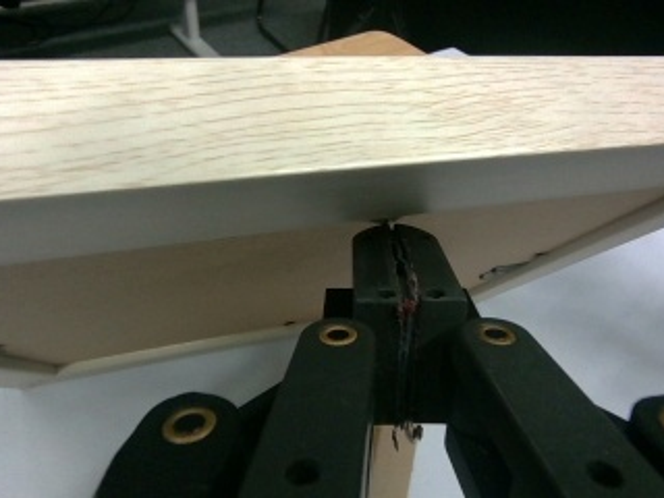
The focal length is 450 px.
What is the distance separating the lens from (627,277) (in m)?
0.309

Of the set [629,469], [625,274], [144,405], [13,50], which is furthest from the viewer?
[13,50]

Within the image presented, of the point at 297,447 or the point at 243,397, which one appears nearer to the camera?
the point at 297,447

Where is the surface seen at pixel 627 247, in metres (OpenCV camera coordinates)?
(0.223, -0.001, 0.329)

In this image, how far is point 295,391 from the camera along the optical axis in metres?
0.061

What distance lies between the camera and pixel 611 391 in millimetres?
249

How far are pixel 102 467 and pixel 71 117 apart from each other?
185 mm

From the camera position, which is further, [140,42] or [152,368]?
[140,42]

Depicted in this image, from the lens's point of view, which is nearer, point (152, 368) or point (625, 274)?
point (152, 368)

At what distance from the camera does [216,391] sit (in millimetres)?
227

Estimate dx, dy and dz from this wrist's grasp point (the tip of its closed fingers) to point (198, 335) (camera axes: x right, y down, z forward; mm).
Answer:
(-82, 36, 119)

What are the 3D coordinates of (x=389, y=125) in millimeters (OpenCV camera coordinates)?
(10, -22, 79)

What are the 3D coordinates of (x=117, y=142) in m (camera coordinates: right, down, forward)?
(-0.032, -0.016, 0.069)

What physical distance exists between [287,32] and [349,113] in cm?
193.4

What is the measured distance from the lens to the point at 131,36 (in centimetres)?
168.8

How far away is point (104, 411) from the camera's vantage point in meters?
0.215

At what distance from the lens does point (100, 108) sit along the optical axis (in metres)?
0.070

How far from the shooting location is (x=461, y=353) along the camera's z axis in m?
0.071

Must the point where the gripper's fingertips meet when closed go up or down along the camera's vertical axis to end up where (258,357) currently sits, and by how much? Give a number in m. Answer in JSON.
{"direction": "down", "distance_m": 0.050}

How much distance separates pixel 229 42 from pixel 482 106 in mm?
1842

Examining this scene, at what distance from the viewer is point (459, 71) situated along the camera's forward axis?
87mm

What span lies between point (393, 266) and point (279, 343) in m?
0.169

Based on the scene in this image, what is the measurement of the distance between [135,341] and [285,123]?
0.177 meters

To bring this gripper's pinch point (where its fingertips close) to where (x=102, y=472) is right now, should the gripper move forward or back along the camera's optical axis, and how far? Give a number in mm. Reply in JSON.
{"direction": "forward", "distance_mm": 86}

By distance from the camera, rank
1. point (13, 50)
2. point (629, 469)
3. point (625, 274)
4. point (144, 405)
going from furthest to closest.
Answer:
point (13, 50) → point (625, 274) → point (144, 405) → point (629, 469)

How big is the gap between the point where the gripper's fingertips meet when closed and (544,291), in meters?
0.221
